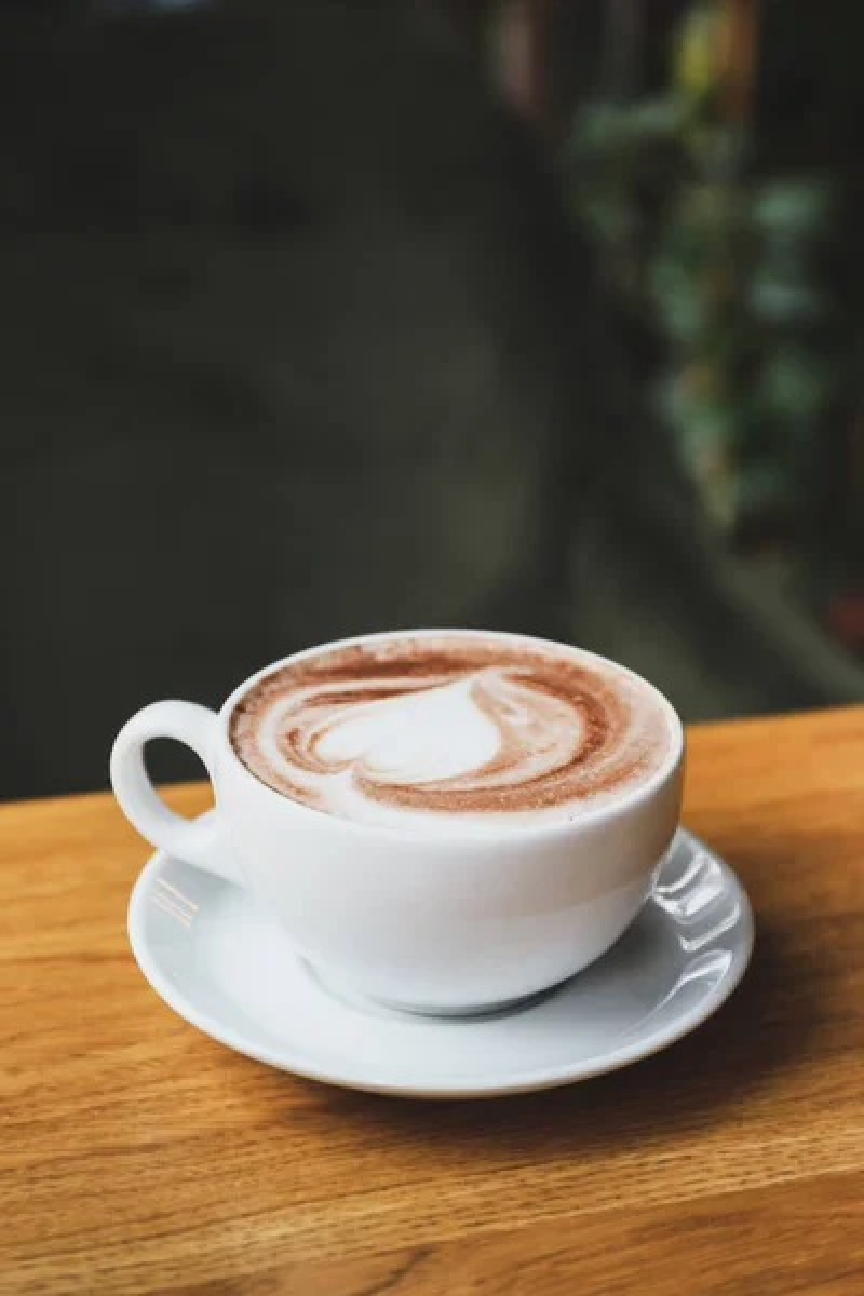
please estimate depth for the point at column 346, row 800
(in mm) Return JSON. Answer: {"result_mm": 535}
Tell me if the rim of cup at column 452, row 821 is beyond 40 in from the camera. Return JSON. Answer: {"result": false}
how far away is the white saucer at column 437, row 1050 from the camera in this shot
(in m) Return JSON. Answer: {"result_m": 0.540}
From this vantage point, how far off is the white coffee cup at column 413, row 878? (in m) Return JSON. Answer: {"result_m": 0.515}
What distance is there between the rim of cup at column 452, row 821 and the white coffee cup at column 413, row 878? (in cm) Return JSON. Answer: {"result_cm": 1.7}
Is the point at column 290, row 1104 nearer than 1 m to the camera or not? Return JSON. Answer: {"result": true}
